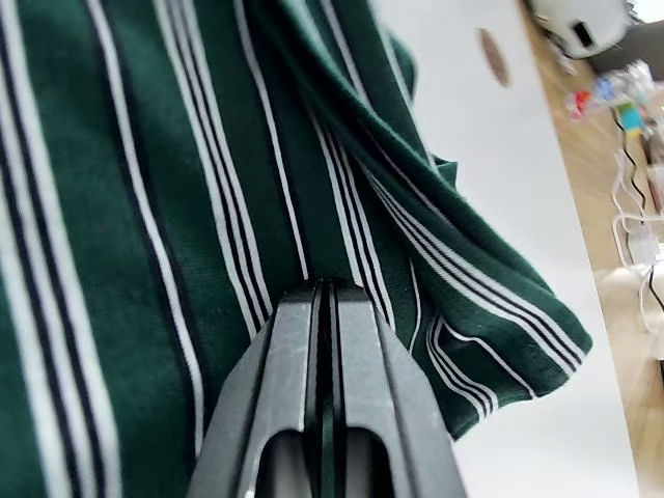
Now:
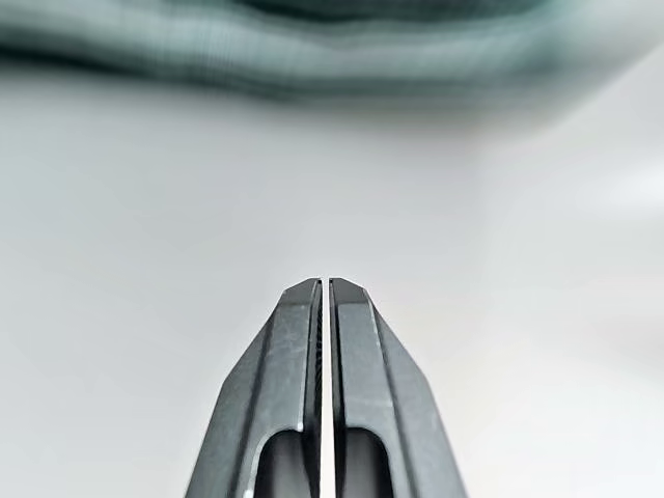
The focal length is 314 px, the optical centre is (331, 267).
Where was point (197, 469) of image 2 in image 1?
on the gripper
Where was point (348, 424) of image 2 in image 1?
on the gripper
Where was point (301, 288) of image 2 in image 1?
on the gripper
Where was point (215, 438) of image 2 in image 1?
on the gripper
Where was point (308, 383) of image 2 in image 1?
on the gripper
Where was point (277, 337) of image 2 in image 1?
on the gripper
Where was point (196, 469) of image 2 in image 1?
on the gripper
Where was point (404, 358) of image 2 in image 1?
on the gripper
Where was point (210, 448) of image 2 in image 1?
on the gripper
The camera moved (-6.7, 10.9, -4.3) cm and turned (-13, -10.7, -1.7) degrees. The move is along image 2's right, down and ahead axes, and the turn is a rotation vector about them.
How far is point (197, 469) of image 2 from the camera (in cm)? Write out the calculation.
Same point in image 1: it moves with the camera, so can't triangulate
Depth by eye ≈ 5.5 cm
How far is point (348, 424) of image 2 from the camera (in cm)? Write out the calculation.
Same point in image 1: it moves with the camera, so can't triangulate
Depth by eye ≈ 5.7 cm
